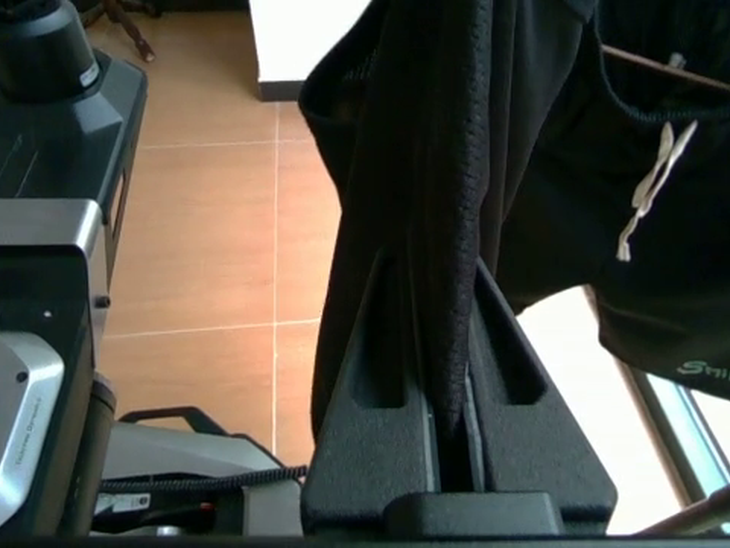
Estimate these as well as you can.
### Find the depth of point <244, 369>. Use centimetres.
Around 126.3 centimetres.

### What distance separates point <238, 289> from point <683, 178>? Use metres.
Around 1.188 metres.

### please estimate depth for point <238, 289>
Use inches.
Around 55.7 inches.

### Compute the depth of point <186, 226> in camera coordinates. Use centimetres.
Around 157.3 centimetres.

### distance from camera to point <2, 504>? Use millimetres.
Around 287 millimetres.

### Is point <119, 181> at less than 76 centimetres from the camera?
Yes.

